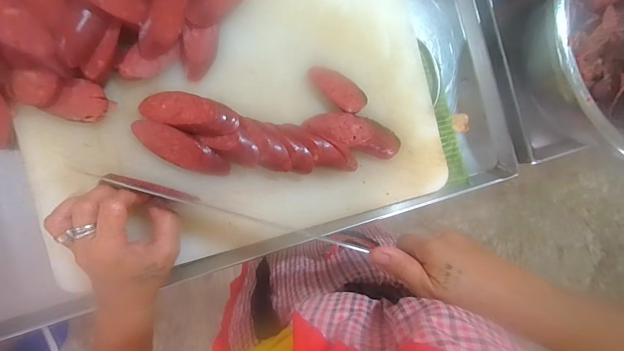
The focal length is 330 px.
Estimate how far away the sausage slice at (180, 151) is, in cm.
33.8
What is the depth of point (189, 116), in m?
0.327
